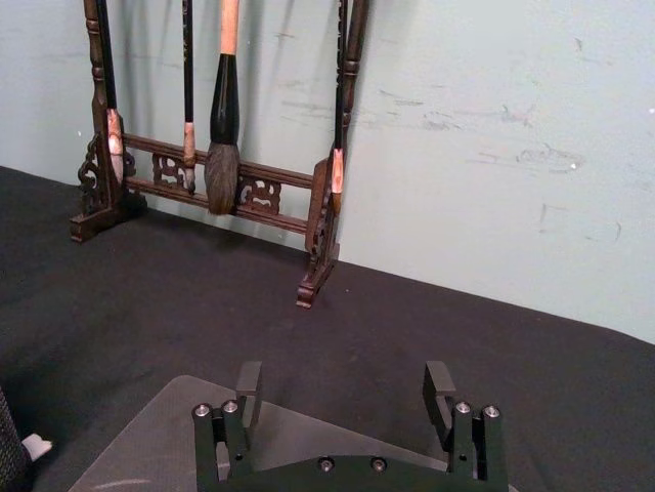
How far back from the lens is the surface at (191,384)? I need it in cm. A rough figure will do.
27
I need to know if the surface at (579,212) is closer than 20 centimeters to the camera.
No.
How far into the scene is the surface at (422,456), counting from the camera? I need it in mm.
244
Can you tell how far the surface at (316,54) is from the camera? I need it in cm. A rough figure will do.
37
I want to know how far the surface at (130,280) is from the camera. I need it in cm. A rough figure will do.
37
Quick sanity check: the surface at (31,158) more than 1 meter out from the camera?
No.
